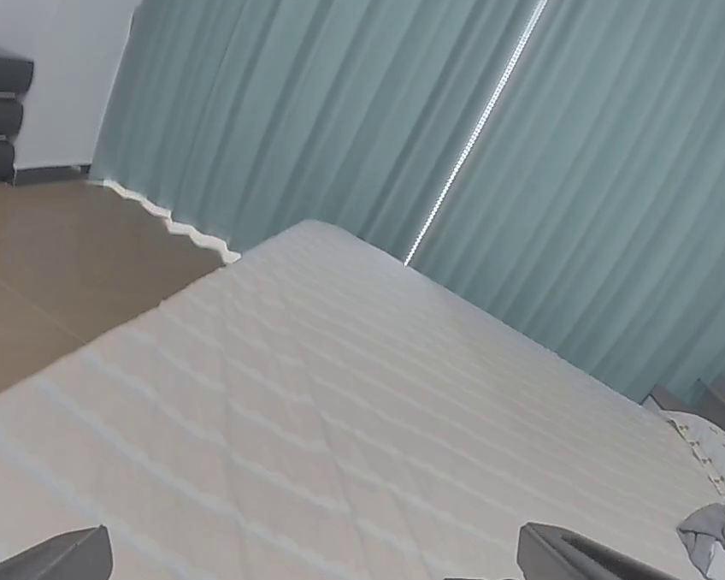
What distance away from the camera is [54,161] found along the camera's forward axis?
1.760m

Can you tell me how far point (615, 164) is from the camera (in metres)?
1.650

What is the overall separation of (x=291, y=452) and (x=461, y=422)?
0.380 metres

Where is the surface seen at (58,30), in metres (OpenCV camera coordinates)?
(-1.199, -1.090, 1.414)

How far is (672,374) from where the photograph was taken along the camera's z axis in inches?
73.01

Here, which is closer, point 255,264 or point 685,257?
point 255,264

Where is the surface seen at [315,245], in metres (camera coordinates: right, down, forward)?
(-0.135, -0.127, 1.277)

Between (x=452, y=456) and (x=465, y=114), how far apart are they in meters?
1.440

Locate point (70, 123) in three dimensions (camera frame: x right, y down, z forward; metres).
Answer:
(-1.333, -0.801, 1.740)

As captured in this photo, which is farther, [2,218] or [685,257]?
[685,257]

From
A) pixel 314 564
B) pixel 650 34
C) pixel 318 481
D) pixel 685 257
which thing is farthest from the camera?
pixel 685 257

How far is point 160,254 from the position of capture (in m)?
1.713

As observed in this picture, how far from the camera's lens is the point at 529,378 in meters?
1.173

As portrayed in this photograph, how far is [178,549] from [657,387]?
7.271 feet

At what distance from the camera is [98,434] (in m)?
0.365

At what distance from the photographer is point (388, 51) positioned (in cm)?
168.2

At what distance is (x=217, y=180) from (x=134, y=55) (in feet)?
2.488

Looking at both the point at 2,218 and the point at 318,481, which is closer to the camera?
the point at 318,481

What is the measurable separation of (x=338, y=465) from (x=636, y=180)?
1.741 metres

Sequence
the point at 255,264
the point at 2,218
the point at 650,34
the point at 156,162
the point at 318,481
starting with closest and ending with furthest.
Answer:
the point at 318,481, the point at 255,264, the point at 2,218, the point at 650,34, the point at 156,162

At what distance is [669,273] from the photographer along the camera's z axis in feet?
5.679

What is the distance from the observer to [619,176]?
1660 millimetres

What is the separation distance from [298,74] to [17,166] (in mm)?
1292
